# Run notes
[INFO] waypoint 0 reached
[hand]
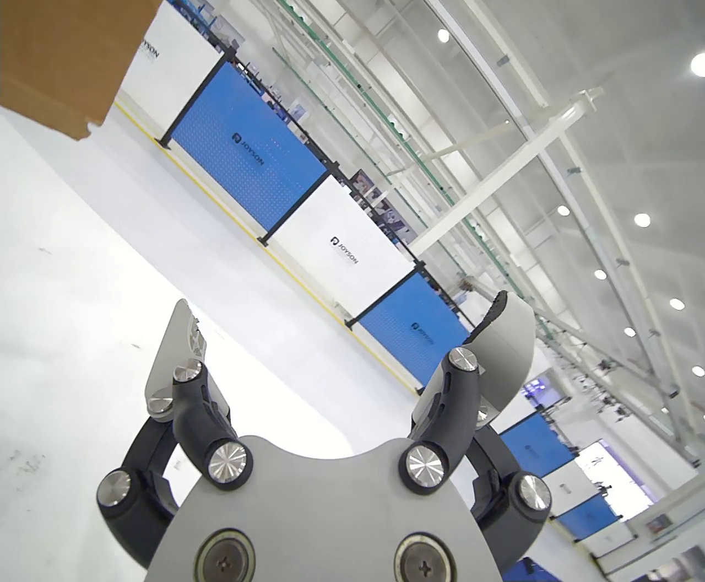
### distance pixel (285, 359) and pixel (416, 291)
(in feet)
6.4

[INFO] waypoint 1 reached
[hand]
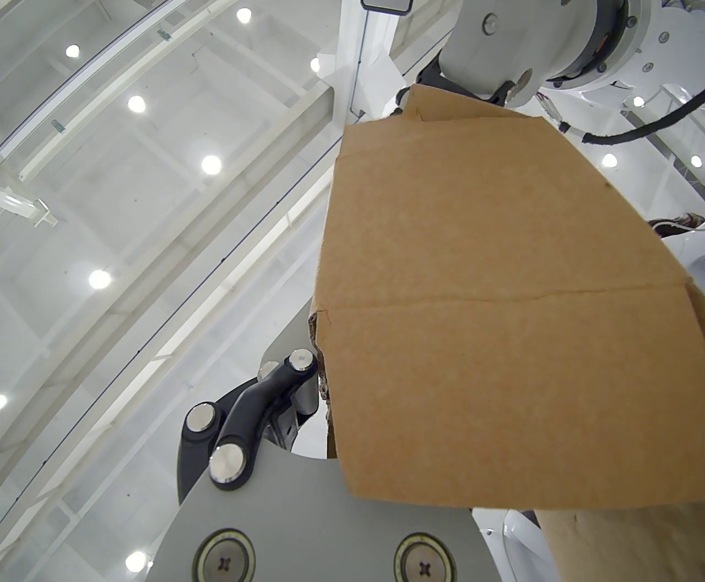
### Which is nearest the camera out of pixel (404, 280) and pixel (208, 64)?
pixel (404, 280)

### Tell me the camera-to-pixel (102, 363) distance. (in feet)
11.1

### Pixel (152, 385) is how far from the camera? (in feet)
11.4

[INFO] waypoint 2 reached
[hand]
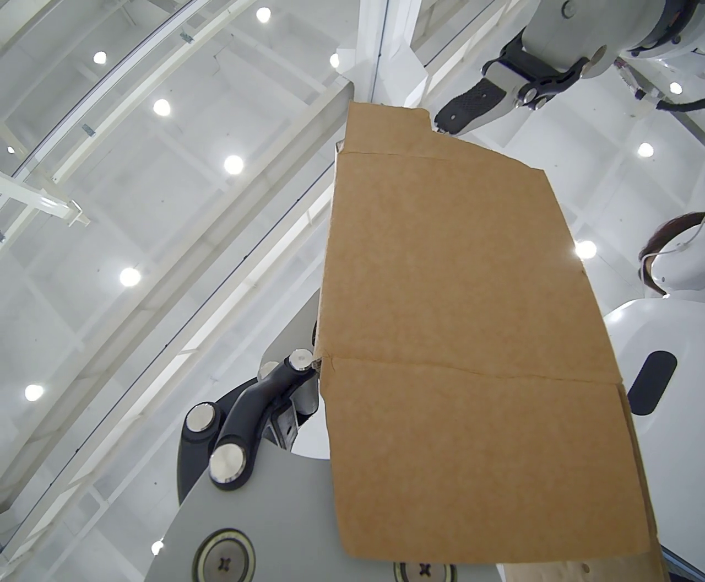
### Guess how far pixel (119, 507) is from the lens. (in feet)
11.7

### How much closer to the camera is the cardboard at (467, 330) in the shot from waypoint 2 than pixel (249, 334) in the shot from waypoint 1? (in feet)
11.9

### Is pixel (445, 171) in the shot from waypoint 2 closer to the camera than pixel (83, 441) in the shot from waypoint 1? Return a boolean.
True

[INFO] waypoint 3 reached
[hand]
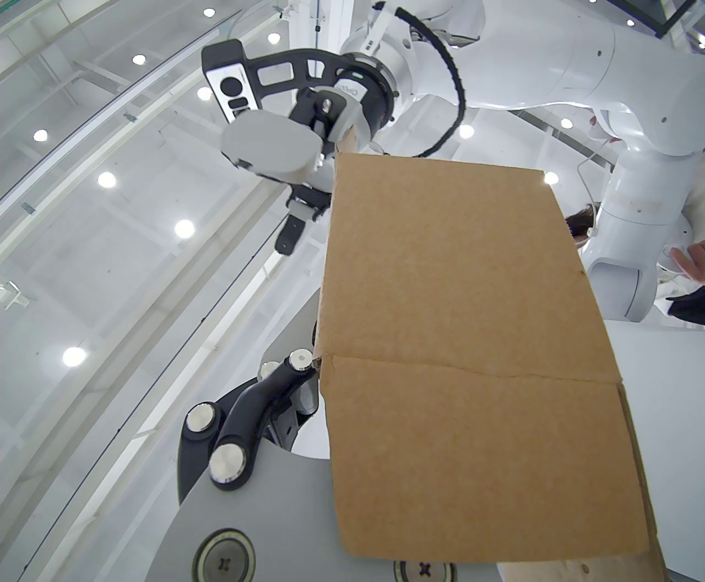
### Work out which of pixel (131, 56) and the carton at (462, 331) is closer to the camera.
carton at (462, 331)

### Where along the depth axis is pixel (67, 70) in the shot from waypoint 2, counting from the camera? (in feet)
9.3

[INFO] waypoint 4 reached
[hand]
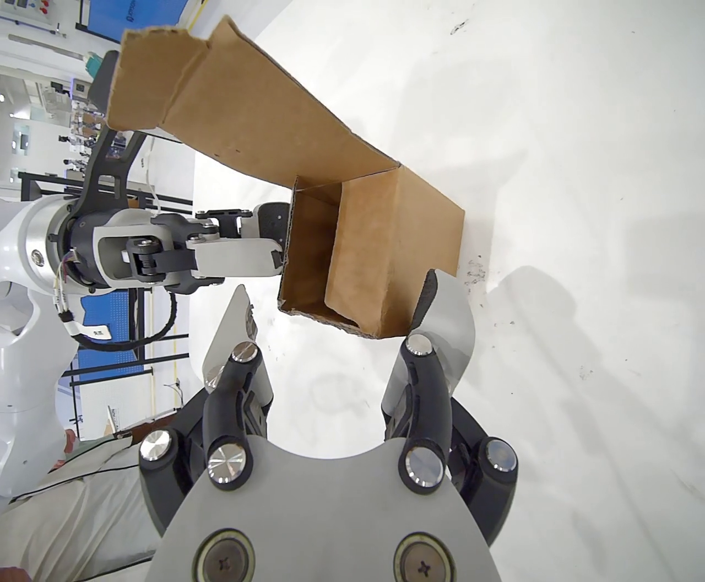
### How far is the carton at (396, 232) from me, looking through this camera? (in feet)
0.4

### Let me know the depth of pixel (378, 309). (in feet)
0.4

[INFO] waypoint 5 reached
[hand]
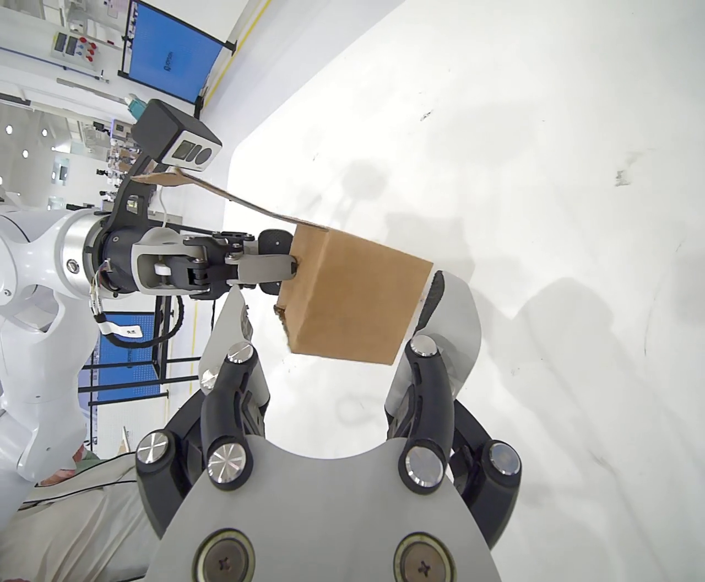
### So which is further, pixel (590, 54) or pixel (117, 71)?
pixel (117, 71)

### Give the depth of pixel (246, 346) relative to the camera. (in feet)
0.3

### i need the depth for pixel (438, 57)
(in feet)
0.7

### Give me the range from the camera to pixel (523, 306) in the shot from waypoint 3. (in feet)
0.2

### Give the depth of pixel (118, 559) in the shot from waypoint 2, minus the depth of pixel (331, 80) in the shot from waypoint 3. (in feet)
10.1

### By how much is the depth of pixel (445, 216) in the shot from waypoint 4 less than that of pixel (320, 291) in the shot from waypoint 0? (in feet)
10.1

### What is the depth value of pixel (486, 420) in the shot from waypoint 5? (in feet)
0.6

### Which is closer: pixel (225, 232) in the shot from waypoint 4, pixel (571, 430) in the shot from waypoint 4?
pixel (571, 430) in the shot from waypoint 4

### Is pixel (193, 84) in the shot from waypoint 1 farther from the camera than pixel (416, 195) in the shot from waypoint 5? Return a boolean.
True

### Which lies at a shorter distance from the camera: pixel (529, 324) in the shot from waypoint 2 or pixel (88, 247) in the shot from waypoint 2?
pixel (529, 324) in the shot from waypoint 2

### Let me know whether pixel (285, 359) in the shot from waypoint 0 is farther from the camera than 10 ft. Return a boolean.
False

